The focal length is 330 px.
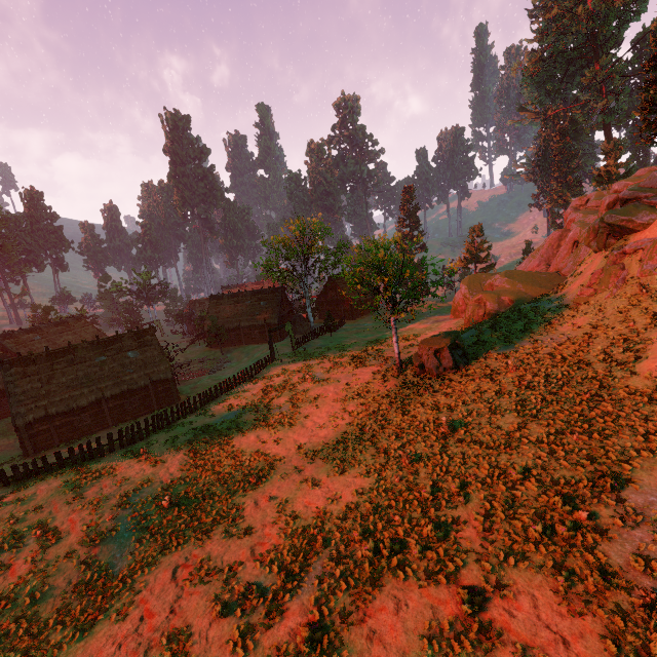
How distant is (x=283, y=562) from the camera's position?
40.0ft

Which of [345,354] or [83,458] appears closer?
[83,458]

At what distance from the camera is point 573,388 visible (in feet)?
52.2

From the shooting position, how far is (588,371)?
16.9m

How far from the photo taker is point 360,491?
14.7 metres

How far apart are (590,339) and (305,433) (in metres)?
18.2

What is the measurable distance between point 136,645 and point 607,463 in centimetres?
1654

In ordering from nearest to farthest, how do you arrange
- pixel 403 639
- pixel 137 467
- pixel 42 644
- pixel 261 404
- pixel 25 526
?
pixel 403 639 < pixel 42 644 < pixel 25 526 < pixel 137 467 < pixel 261 404

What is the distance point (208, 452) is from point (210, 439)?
146 cm

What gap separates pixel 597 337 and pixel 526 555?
14.9 meters

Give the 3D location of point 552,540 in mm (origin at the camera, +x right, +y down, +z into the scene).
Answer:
(6791, 6418, 9945)

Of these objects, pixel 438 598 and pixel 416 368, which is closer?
pixel 438 598

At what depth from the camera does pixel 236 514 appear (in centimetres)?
1553

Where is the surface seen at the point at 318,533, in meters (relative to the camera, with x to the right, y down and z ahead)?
(-0.39, 8.15, 13.07)

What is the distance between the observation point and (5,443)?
3048 centimetres

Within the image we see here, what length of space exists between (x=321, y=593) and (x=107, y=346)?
106 ft

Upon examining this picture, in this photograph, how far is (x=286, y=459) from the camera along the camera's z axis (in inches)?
750

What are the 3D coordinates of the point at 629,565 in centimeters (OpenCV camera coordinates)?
(801, 629, 873)

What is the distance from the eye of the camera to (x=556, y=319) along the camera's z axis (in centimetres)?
2316

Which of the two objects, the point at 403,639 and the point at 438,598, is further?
the point at 438,598

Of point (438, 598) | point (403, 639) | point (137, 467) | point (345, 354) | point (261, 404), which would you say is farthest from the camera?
point (345, 354)

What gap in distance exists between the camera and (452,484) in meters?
12.9

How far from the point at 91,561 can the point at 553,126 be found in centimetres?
9229
